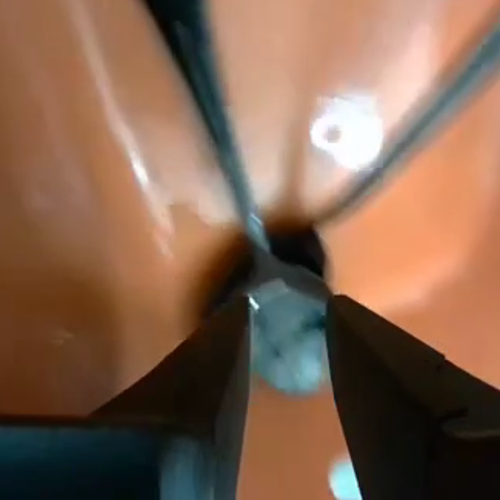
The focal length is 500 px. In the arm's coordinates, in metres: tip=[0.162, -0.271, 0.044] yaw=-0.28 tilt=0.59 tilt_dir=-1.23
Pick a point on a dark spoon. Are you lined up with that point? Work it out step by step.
Dark spoon: at (206, 117)
Going straight down, the gripper lands at: (210, 172)
Error right in the image ≈ 0.000 m
Error up in the image ≈ 0.018 m
Image right, in the arm's axes = (cos(yaw), sin(yaw)) = (cos(-0.28), sin(-0.28)) = (0.961, -0.276)
Image up, in the arm's axes = (-sin(yaw), cos(yaw)) = (0.276, 0.961)
Move = error right · image right + error up · image up = 0.000 · (0.961, -0.276) + 0.018 · (0.276, 0.961) = (0.005, 0.017) m
New position = tip + move = (0.162, -0.271) + (0.005, 0.017) = (0.167, -0.254) m
Length of the move = √(0.005² + 0.017²) = 0.018 m
Lined up (within 0.02 m)? 0.018 < 0.02, so yes
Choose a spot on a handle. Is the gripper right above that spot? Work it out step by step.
Handle: at (191, 70)
Going straight down, the gripper lands at: (210, 172)
Error right in the image ≈ -0.003 m
Error up in the image ≈ 0.031 m
Image right, in the arm's axes = (cos(yaw), sin(yaw)) = (cos(-0.28), sin(-0.28)) = (0.961, -0.276)
Image up, in the arm's axes = (-sin(yaw), cos(yaw)) = (0.276, 0.961)
Move = error right · image right + error up · image up = -0.003 · (0.961, -0.276) + 0.031 · (0.276, 0.961) = (0.006, 0.031) m
New position = tip + move = (0.162, -0.271) + (0.006, 0.031) = (0.168, -0.240) m
Length of the move = √(0.006² + 0.031²) = 0.032 m
Lined up (within 0.02 m)? 0.032 ≥ 0.02, so no
